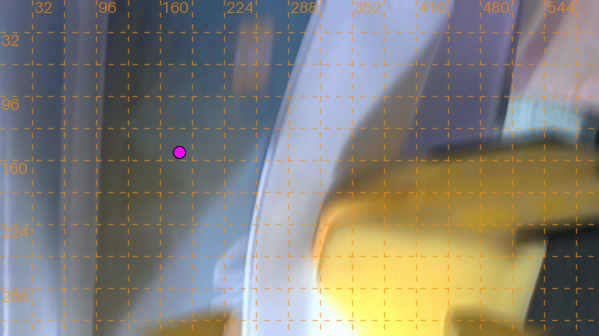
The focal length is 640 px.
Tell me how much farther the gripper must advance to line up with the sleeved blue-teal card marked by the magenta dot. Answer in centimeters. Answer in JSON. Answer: {"result_cm": 1.2}
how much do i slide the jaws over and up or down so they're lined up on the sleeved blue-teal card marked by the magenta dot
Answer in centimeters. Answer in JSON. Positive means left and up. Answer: {"left_cm": 2.5, "up_cm": 1.9}
